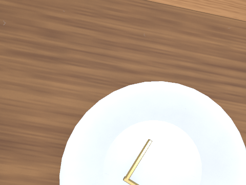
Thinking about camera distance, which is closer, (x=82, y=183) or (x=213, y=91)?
(x=82, y=183)

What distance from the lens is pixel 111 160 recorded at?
193 mm

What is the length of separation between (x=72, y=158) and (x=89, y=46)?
116 mm

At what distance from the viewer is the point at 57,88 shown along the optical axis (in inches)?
7.63

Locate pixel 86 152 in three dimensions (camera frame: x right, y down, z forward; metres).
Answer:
(-0.036, 0.060, 0.183)

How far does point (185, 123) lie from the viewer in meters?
0.20

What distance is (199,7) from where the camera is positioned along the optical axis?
92.2 centimetres

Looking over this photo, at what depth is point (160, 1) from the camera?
0.91m

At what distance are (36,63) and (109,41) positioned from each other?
81 millimetres

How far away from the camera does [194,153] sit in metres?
0.20

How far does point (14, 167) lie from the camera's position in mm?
189

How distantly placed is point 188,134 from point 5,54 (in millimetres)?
213

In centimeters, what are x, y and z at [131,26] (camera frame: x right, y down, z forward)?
(0.9, -7.2, 20.1)

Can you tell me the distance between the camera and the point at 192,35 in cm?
20.6

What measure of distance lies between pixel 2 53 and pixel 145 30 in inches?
6.08

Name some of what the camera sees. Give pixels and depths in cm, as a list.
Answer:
- hex key (136,163): 19.1 cm
- plate (174,133): 19.9 cm
